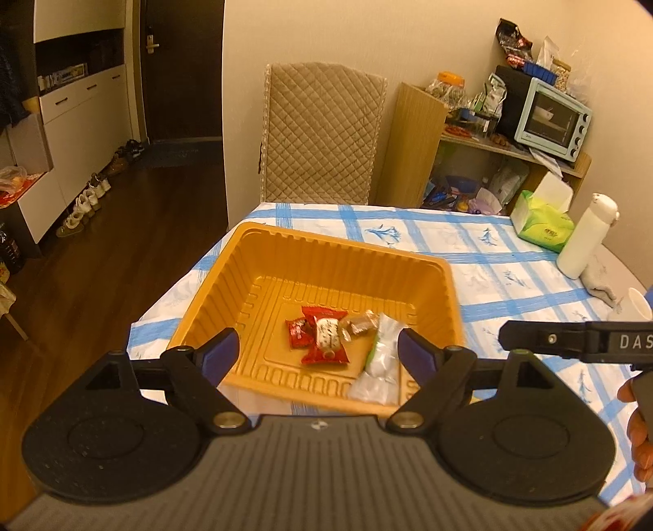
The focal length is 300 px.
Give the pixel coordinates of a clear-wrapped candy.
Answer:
[359, 323]

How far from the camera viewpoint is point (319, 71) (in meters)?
0.898

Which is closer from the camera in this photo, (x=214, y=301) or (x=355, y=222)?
(x=214, y=301)

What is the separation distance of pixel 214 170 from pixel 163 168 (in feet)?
1.559

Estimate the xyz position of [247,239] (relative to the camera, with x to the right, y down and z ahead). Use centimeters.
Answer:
(-8.9, -2.4, 37.1)

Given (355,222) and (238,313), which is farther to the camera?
(355,222)

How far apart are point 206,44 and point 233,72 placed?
1.656m

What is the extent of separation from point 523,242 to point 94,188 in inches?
95.93

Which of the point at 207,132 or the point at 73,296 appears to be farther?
the point at 207,132

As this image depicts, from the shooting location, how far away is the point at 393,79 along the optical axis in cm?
107.8

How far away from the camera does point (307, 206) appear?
1.776 feet

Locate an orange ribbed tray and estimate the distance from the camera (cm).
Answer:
(327, 253), 37.6 cm

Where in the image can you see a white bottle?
[584,241]

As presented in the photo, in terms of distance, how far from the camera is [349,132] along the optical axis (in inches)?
40.96

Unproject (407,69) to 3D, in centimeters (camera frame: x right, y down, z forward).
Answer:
(36.5, -78.4, 104.9)

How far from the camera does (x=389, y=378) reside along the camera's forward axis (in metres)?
0.283

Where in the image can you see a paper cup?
[639,304]

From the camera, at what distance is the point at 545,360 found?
12.99 inches

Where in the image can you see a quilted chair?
(323,135)

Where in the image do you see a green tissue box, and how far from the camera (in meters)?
(543, 229), 0.518 meters

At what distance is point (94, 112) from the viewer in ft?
5.407

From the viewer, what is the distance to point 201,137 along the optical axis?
8.685 feet

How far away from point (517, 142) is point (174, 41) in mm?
2772
